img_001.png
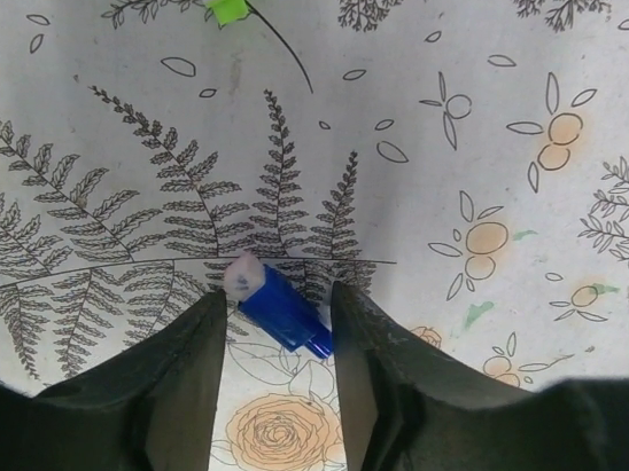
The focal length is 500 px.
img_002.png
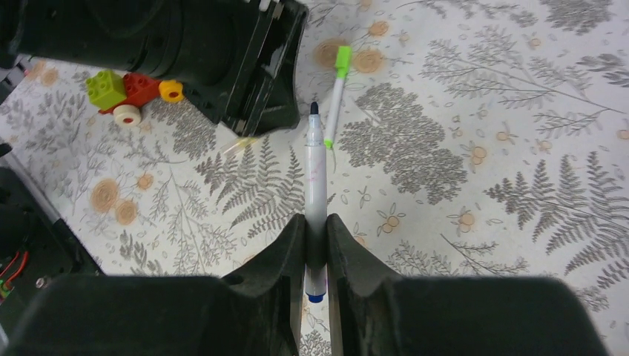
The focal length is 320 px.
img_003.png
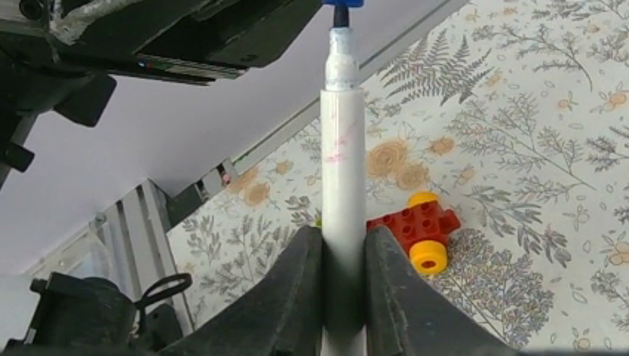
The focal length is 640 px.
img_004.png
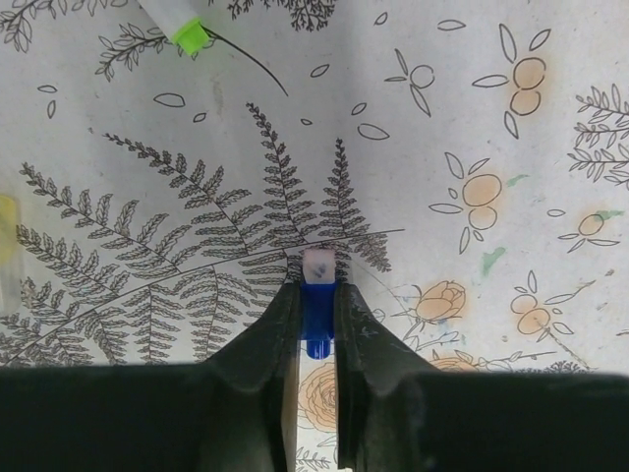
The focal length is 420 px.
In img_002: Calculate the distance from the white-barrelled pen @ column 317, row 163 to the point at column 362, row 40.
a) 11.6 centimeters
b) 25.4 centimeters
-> b
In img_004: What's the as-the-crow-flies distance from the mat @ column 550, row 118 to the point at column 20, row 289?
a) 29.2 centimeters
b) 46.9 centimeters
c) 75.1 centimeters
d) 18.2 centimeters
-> d
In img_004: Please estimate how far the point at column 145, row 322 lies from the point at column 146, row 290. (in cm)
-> 1.4 centimeters
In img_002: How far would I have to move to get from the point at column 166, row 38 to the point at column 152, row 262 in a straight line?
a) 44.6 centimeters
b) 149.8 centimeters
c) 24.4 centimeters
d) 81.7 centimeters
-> c
